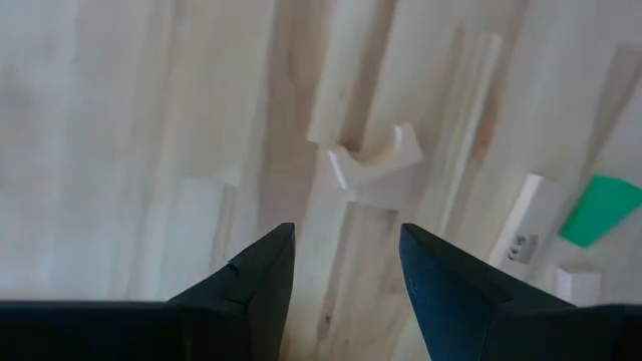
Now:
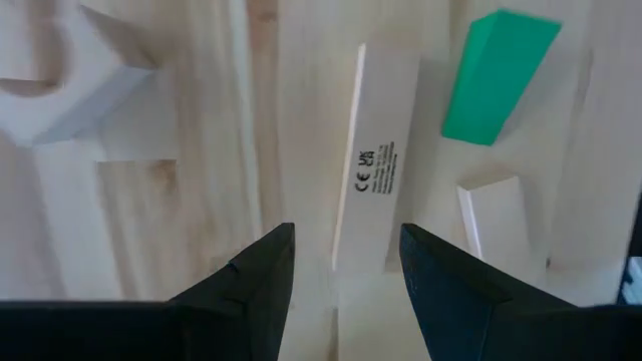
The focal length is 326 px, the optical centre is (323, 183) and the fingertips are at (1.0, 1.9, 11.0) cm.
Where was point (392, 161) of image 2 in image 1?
[534, 246]
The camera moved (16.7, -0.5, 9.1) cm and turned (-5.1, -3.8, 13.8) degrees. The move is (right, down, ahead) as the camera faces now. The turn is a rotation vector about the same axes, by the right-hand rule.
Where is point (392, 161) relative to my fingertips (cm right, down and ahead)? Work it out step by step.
Match in image 1: (534, 246)
Lens distortion: small
Corrected for the turn = (534, 246) rotated by (5.1, 3.8, -13.8) degrees = (570, 162)
Parallax in x = 570 − 392 = 178 px
Pixels from centre = 570 − 323 = 247 px
Depth = (focal length × move right − pixels from centre × move ahead) ÷ parallax = (326 × 16.7 − 247 × 9.1) ÷ 178 = (5444.2 − 2247.7) ÷ 178 = 3196.5 ÷ 178 = 18.0 cm
Right of the camera = (x − centre x) × depth ÷ focal length = (392 − 323) × 18.0 ÷ 326 = 3.8 cm
Down from the camera = (y − centre y) × depth ÷ focal length = (161 − 183) × 18.0 ÷ 326 = -1.2 cm
Offset = (right, down, depth) − fingertips = (3.8, -1.2, 18.0) − (1.0, 1.9, 11.0) = (2.8, -3.1, 7.0) cm
If I closed now, would that point be between the fingertips? no
